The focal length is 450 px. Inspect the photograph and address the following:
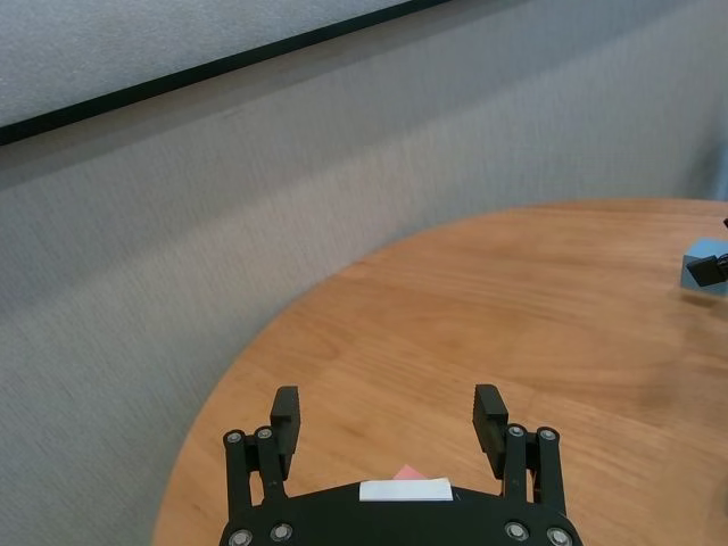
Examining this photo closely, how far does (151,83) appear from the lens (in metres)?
0.345

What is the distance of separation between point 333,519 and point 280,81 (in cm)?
41.6

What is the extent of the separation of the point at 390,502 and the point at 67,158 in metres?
0.373

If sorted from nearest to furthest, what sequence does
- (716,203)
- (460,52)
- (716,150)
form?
1. (716,203)
2. (460,52)
3. (716,150)

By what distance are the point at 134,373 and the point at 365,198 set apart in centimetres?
30.9

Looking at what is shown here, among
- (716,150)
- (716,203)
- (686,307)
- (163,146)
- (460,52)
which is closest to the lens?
(686,307)

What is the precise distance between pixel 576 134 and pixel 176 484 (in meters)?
0.741

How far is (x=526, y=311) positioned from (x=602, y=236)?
140 millimetres

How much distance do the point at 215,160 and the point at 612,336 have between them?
14.49 inches

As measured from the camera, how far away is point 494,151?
62.9 cm

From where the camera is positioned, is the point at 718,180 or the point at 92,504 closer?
the point at 92,504

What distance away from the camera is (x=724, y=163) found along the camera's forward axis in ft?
3.679

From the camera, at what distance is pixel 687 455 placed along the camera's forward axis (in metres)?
0.244

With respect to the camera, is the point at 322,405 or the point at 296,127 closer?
the point at 322,405

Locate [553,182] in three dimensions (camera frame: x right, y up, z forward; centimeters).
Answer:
(32.0, 15.6, 73.0)

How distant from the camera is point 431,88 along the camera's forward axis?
534mm

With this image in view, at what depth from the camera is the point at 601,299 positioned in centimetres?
36.9

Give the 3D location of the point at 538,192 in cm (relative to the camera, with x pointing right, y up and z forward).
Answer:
(28.8, 13.6, 71.3)

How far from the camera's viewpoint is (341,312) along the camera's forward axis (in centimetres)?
45.8

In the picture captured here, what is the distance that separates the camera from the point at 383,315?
433mm

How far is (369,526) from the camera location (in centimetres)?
9.6

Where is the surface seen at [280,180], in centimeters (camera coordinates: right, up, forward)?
(-8.1, 10.0, 46.0)

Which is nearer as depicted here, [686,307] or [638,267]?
[686,307]
